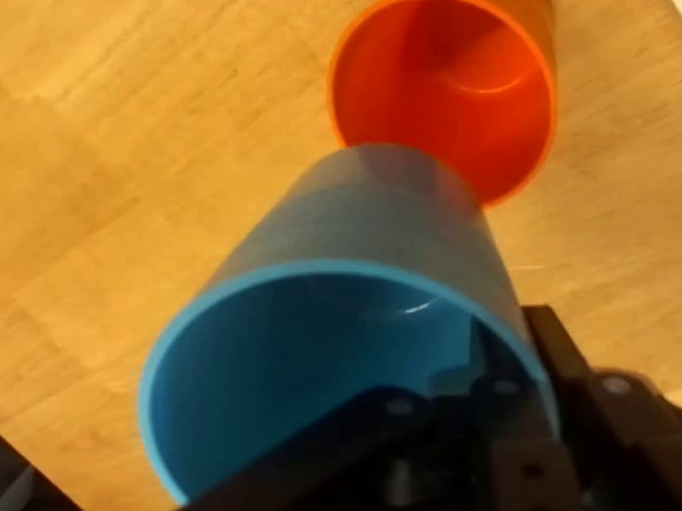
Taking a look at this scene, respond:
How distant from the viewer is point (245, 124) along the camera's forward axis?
0.38 metres

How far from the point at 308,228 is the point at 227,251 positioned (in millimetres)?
298

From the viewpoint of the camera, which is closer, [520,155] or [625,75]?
[520,155]

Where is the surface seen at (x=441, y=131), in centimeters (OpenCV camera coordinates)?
(4.1, -5.0, 30.3)

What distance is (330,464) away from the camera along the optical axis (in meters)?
0.10

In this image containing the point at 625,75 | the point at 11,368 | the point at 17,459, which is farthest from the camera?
the point at 17,459

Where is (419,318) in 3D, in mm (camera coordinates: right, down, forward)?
(23, 18, 217)

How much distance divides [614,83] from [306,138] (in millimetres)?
146

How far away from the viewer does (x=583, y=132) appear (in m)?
0.32

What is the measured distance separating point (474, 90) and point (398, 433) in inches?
9.10

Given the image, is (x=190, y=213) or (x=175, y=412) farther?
(x=190, y=213)

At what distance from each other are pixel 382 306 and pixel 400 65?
0.12 metres

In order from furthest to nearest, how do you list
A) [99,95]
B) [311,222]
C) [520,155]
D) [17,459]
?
[17,459] → [99,95] → [520,155] → [311,222]

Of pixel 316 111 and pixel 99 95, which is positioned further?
pixel 99 95

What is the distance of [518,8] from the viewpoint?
237 millimetres

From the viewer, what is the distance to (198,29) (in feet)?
1.18

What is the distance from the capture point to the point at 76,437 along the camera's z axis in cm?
59.9

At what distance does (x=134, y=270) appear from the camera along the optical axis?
0.47m

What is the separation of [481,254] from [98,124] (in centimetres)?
31.4

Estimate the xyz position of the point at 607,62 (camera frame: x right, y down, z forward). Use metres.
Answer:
(0.108, -0.078, 0.300)

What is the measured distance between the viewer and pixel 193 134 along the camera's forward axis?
0.39m

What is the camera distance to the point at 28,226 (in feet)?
1.57

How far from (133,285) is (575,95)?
11.51 inches
